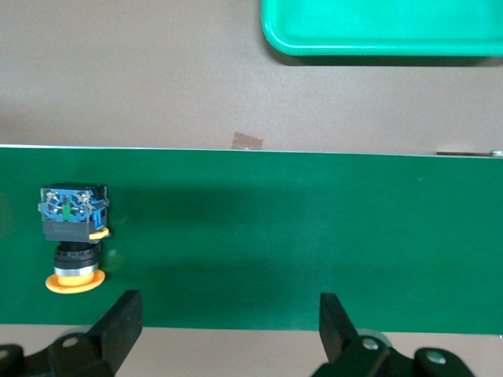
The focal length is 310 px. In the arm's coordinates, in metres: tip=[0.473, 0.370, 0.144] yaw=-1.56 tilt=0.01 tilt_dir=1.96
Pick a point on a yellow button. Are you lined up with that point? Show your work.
Yellow button: at (75, 236)
Spot straight below the gripper: (240, 252)
Error right in the image ~ -0.120 m
Error up in the image ~ 0.020 m
Image right, in the arm's axes = (cos(yaw), sin(yaw)) = (cos(-1.56), sin(-1.56)) = (0.011, -1.000)
Image up, in the arm's axes = (-sin(yaw), cos(yaw)) = (1.000, 0.011)
Move = error right * image right + error up * image up = -0.120 * (0.011, -1.000) + 0.020 * (1.000, 0.011) = (0.019, 0.120) m
Goal = tip + move = (0.473, 0.370) + (0.019, 0.120) = (0.492, 0.490) m
Length of the move = sqrt(0.019**2 + 0.120**2) = 0.121 m
Lined up (within 0.02 m)? 0.121 >= 0.02, so no
